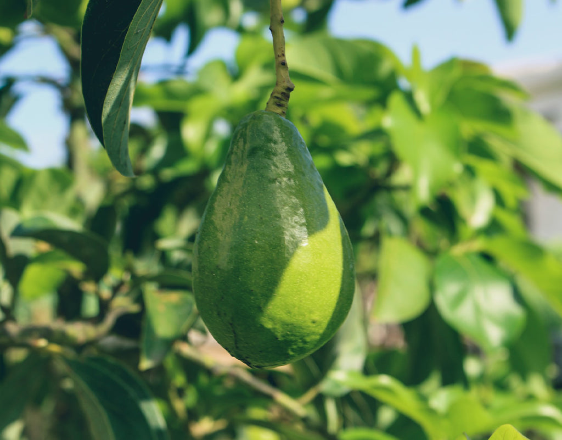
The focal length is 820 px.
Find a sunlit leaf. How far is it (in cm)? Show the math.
Location: (68, 240)
Opposite edges: (24, 220), (108, 260)
Apparent size = sqrt((108 - 24)**2 + (260 - 220)**2) = 93 px
Real size ~ 7.0 cm
Depth = focal length * real size / apparent size = 820 * 7.0 / 93 = 61.7 cm
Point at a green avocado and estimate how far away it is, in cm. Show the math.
Location: (271, 250)
Opposite edges: (264, 111), (276, 365)
Apparent size = sqrt((276 - 264)**2 + (365 - 111)**2) = 254 px
Real size ~ 13.2 cm
Depth = focal length * real size / apparent size = 820 * 13.2 / 254 = 42.6 cm
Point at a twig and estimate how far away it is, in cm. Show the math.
Location: (241, 377)
Opposite edges: (173, 344), (306, 412)
Apparent size = sqrt((306 - 173)**2 + (412 - 344)**2) = 149 px
Real size ~ 11.7 cm
Depth = focal length * real size / apparent size = 820 * 11.7 / 149 = 64.4 cm
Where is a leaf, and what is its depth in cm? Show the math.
Location: (424, 145)
Opposite edges: (398, 92), (443, 185)
Apparent size = sqrt((443 - 398)**2 + (185 - 92)**2) = 103 px
Real size ~ 8.5 cm
Depth = focal length * real size / apparent size = 820 * 8.5 / 103 = 67.7 cm
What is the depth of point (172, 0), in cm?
73.2
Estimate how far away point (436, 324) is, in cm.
76.7
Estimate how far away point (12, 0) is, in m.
0.56
